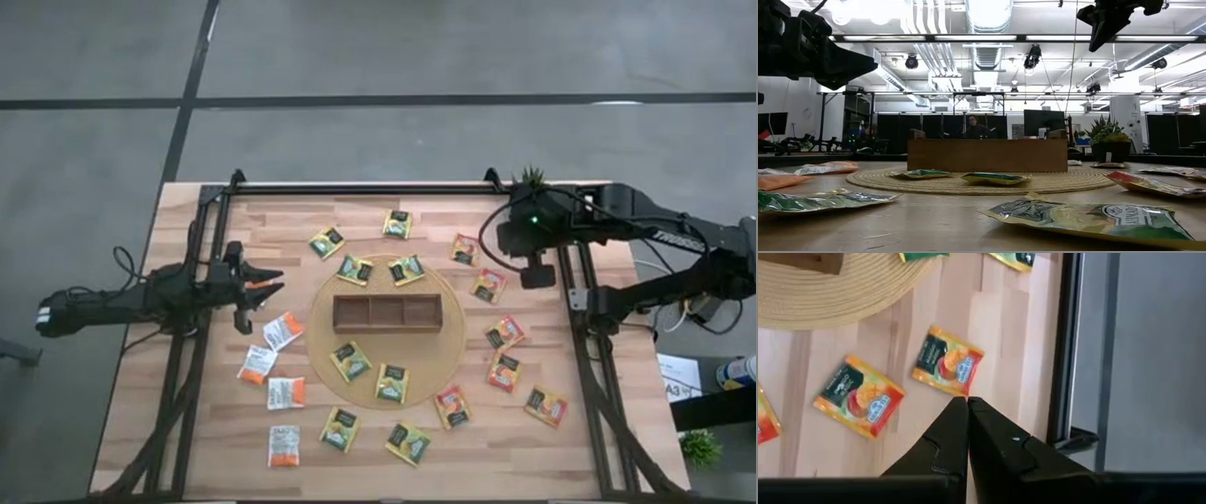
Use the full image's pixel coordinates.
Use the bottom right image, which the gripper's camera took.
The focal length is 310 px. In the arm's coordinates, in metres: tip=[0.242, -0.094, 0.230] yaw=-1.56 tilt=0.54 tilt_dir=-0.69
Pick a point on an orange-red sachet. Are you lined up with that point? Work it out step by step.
Orange-red sachet: pixel (945, 363)
Going straight down, the gripper lands at: (872, 386)
Offset right in the image ~ 0.086 m
Offset up in the image ~ 0.026 m
Image right, in the arm's axes = (cos(yaw), sin(yaw)) = (cos(-1.56), sin(-1.56)) = (0.011, -1.000)
Image up, in the arm's axes = (-sin(yaw), cos(yaw)) = (1.000, 0.011)
Move = offset right * image right + offset up * image up = 0.086 * (0.011, -1.000) + 0.026 * (1.000, 0.011) = (0.027, -0.086) m
Target = tip + move = (0.242, -0.094) + (0.027, -0.086) = (0.269, -0.180) m
Distance to move = sqrt(0.027**2 + (-0.086)**2) = 0.090 m
Lined up (within 0.02 m)? 0.090 >= 0.02, so no
